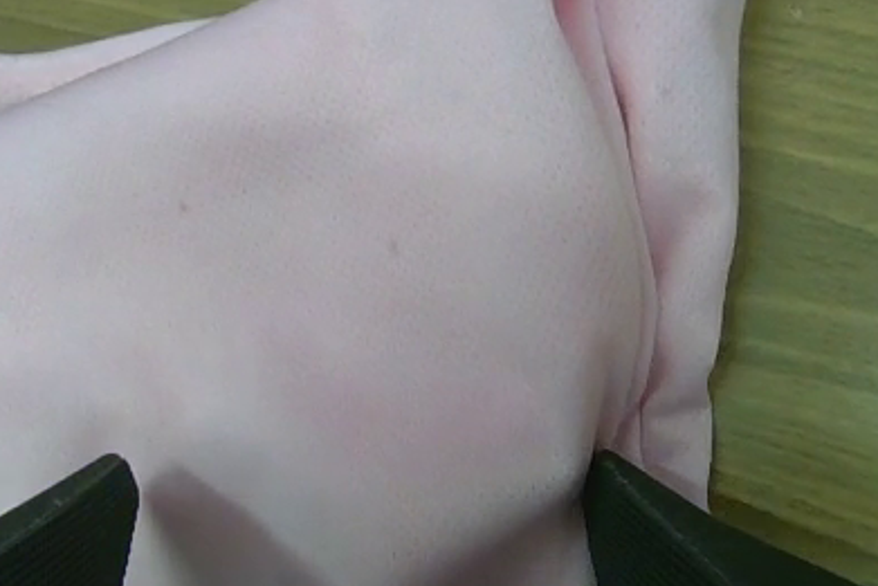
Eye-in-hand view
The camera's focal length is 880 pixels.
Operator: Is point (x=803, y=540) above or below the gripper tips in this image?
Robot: Below.
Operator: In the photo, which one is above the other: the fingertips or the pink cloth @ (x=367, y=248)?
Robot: The pink cloth @ (x=367, y=248).
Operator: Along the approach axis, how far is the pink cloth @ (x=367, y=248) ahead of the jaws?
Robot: Approximately 1.1 inches.
